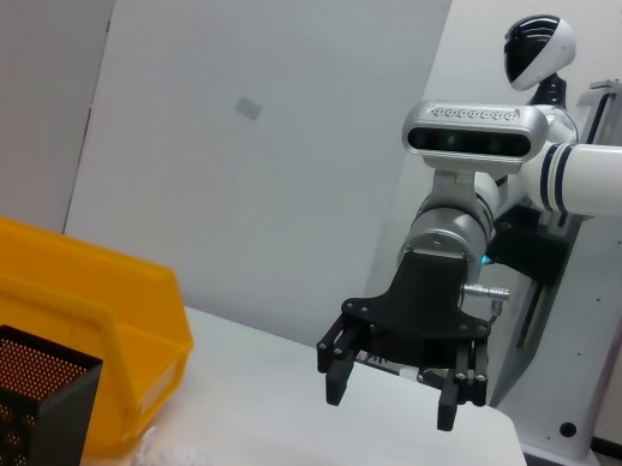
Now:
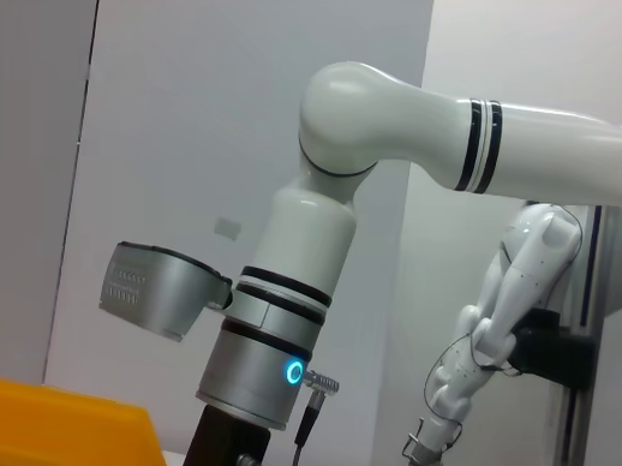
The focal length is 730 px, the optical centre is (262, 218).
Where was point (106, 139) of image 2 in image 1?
[139, 5]
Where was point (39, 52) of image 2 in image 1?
out of view
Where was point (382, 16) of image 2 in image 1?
out of view
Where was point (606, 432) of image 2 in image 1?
[563, 325]
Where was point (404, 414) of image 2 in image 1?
[377, 288]
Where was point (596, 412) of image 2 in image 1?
[557, 306]
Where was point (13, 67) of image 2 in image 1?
out of view
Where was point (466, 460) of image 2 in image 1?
hidden
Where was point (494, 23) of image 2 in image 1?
out of view
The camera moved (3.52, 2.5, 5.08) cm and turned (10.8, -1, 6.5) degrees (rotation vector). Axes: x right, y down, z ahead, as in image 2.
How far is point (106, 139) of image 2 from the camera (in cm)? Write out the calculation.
Match in image 1: (139, 5)
Lens distortion: small
Without the rotation = (139, 5) rotated by (-10.8, 1, -6.5) degrees = (141, 162)
Parallax in x = 141 - 106 = 35 px
Pixels from centre = 141 - 262 = -121 px
Depth = (focal length × move right - pixels from centre × move ahead) / parallax = (730 × 3.52 - (-121) × 5.08) / 35 = (2569.6 - (-614.68)) / 35 = 3184.28 / 35 = 91.0 cm
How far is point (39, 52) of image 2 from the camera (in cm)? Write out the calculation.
Match in image 1: out of view, so can't triangulate
Depth by eye ≈ 78.4 cm
